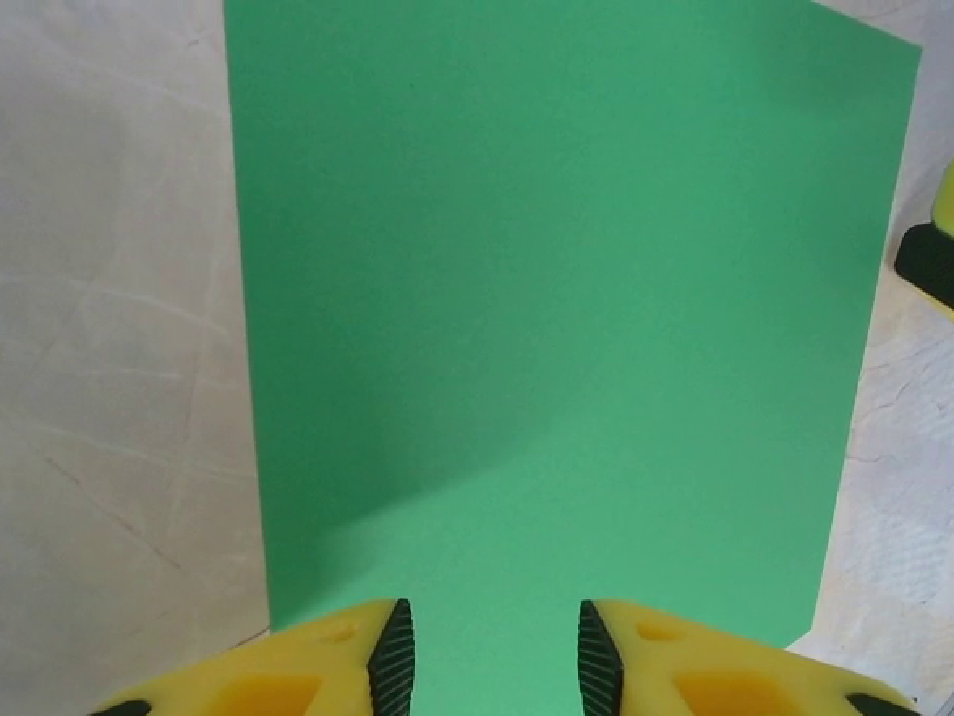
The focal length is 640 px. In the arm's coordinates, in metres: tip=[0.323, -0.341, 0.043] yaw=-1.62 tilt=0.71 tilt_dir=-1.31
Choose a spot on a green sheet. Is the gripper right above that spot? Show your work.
Green sheet: pixel (561, 238)
Spot straight below the gripper: (411, 569)
Gap right in the image: about 0.031 m
Gap up in the image: about 0.055 m
Image right, in the arm's axes = (cos(yaw), sin(yaw)) = (cos(-1.62), sin(-1.62)) = (-0.049, -0.999)
Image up, in the arm's axes = (-sin(yaw), cos(yaw)) = (0.999, -0.049)
Move = gap right * image right + gap up * image up = 0.031 * (-0.049, -0.999) + 0.055 * (0.999, -0.049) = (0.053, -0.034) m
Target = tip + move = (0.323, -0.341) + (0.053, -0.034) = (0.376, -0.375) m
Distance to move = sqrt(0.053^2 + (-0.034)^2) = 0.063 m
Lined up (within 0.02 m)? 0.063 >= 0.02, so no
